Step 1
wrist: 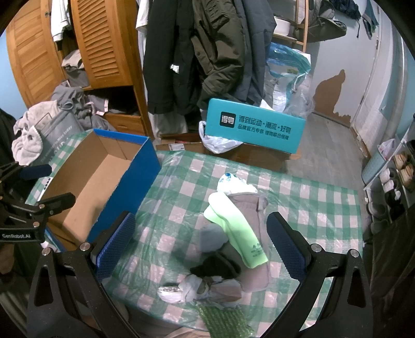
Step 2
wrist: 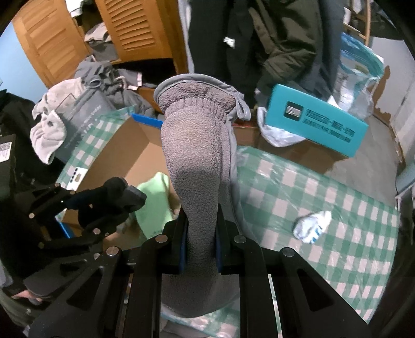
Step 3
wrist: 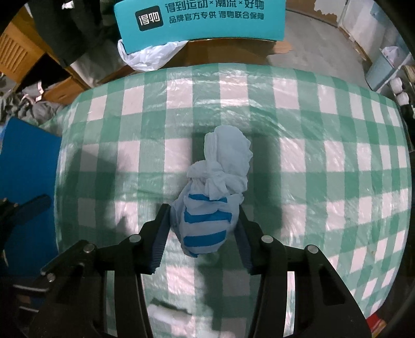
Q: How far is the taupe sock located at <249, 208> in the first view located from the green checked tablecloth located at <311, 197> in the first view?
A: about 19.7 cm
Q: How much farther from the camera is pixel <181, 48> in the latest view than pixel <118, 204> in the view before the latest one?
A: 11.4 cm
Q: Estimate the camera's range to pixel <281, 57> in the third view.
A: about 56.6 cm
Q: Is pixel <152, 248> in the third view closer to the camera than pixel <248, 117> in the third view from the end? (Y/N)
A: Y
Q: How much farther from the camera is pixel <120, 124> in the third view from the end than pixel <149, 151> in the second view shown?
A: 53.5 cm
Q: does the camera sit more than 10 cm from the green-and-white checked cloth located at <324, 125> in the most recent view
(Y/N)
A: Y
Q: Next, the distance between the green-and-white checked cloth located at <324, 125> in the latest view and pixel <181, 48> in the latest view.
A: about 29.4 cm
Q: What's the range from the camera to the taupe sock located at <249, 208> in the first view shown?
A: about 30.2 cm
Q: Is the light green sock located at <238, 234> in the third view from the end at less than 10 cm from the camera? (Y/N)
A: N
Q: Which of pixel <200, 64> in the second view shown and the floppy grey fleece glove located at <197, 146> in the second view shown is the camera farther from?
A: pixel <200, 64> in the second view shown
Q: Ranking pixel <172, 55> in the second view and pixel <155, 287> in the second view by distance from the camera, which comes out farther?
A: pixel <172, 55> in the second view
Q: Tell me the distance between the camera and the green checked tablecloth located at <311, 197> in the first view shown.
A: about 34.1 cm
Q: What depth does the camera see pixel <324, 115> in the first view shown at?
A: about 124.2 cm
